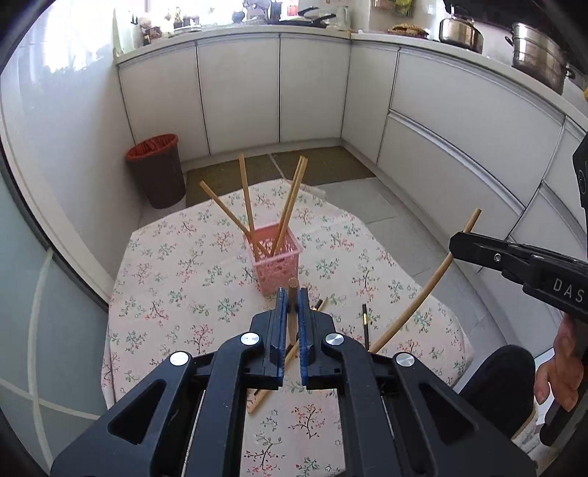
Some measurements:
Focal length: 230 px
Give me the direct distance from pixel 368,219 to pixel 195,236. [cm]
Looks like 70.8 cm.

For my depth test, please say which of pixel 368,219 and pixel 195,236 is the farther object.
Farther: pixel 368,219

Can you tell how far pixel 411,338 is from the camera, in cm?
It's 33.5 cm away.

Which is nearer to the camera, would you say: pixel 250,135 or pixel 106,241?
Pixel 106,241 is closer to the camera.

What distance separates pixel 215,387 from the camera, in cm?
5.2 cm.

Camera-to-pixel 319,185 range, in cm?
Approximately 108.8 cm.

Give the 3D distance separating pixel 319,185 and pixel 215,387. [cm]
I get 109.2 cm.

